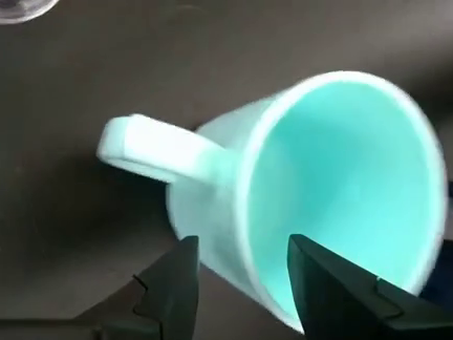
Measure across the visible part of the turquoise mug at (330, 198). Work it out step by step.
Real size ≈ 12.1 cm
Endpoints: (175, 232), (445, 174)
Apparent size = sqrt((445 - 175)^2 + (232 - 174)^2) = 276 px
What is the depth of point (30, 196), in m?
0.15
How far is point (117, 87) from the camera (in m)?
0.17
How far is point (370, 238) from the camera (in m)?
0.14
